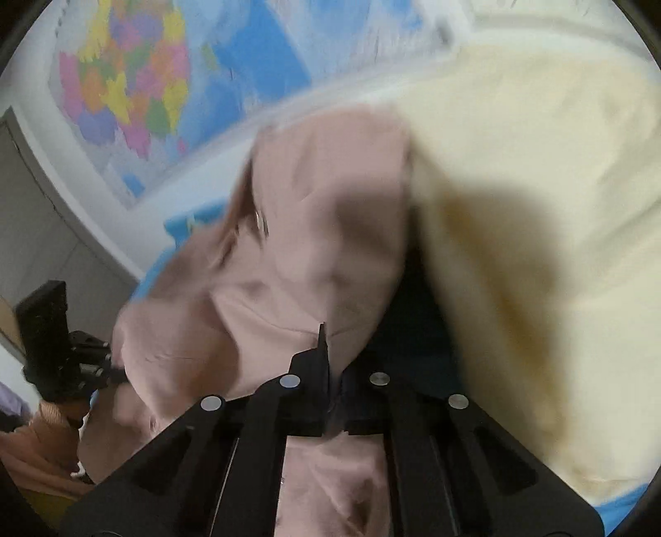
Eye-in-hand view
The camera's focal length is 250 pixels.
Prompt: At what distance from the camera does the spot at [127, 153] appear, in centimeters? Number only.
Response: 40.4

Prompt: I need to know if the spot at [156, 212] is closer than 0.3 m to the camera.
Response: no

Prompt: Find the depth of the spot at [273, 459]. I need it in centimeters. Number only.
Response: 4.6

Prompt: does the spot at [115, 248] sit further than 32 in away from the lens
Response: yes

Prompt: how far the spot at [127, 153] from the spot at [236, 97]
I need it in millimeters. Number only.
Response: 384

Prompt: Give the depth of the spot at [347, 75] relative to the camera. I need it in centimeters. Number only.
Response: 20.4

